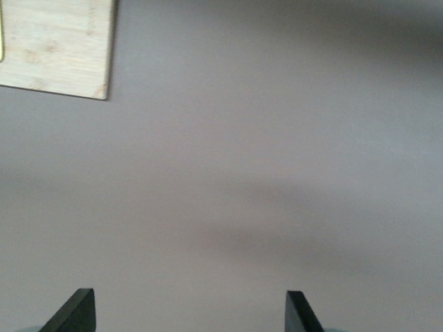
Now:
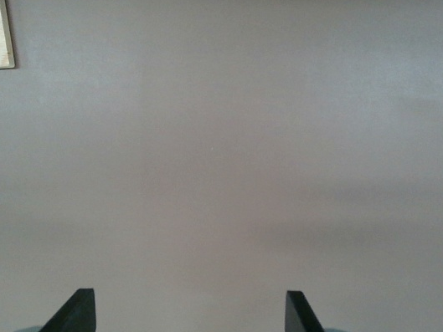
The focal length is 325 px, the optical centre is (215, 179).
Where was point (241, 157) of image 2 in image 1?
[327, 237]
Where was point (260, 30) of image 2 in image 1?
[377, 113]
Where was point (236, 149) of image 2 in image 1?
[323, 228]
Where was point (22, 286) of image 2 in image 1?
out of view
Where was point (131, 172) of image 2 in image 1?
[206, 233]
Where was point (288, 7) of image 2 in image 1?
[411, 95]
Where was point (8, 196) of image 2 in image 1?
[65, 234]
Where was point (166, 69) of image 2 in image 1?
[270, 134]
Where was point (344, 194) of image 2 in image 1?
[421, 291]
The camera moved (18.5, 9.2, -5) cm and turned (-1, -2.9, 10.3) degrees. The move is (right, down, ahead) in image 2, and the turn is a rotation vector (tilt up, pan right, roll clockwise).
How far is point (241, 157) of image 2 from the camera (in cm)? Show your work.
In image 1: (327, 237)
Lens distortion: small
Without the rotation = (327, 237) rotated by (1, 2.9, -10.3) degrees = (354, 209)
Parallax in x = 354 - 241 = 113 px
Pixels from centre = 354 - 215 = 139 px
Depth = (focal length * move right - pixels from centre * move ahead) / parallax = (325 * 18.5 - 139 * (-5)) / 113 = (6012.5 - (-695)) / 113 = 6707.5 / 113 = 59.4 cm
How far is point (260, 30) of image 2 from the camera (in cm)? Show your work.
In image 1: (377, 113)
Lens distortion: small
Without the rotation = (377, 113) rotated by (1, 2.9, -10.3) degrees = (383, 75)
Parallax in x = 383 - 260 = 123 px
Pixels from centre = 383 - 215 = 168 px
Depth = (focal length * move right - pixels from centre * move ahead) / parallax = (325 * 18.5 - 168 * (-5)) / 123 = (6012.5 - (-840)) / 123 = 6852.5 / 123 = 55.7 cm
